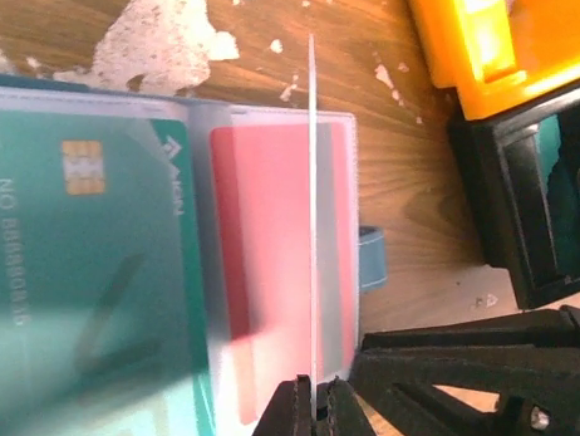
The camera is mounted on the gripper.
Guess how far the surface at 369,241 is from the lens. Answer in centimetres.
approx. 18 centimetres
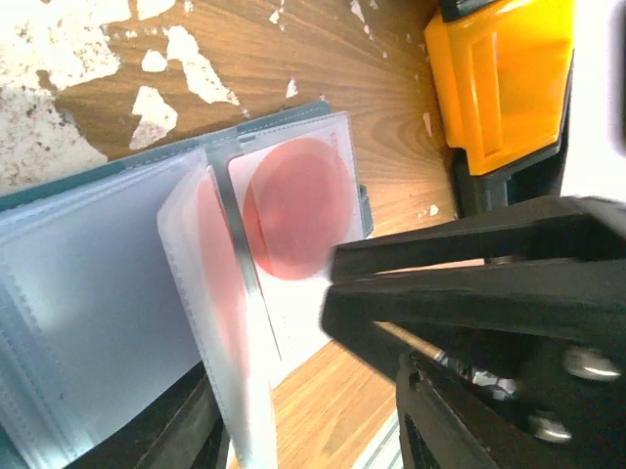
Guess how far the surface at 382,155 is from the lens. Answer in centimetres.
approx. 23 centimetres
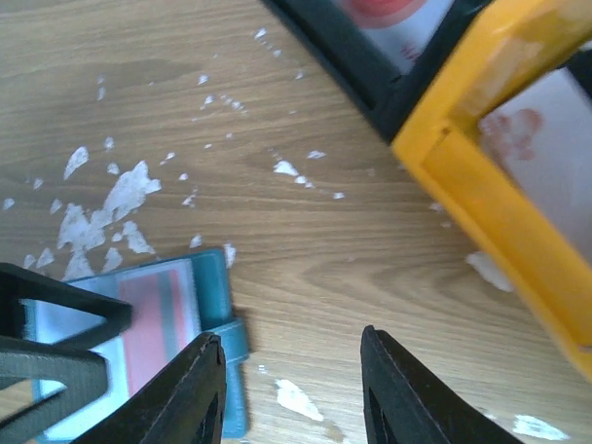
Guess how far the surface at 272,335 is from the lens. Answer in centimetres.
approx. 21 centimetres
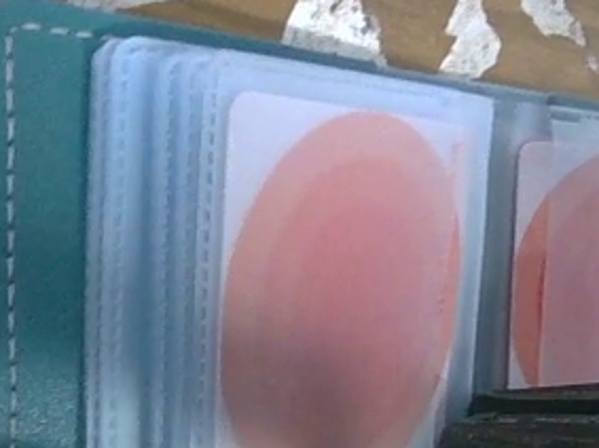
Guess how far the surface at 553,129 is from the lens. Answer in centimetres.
approx. 15 centimetres
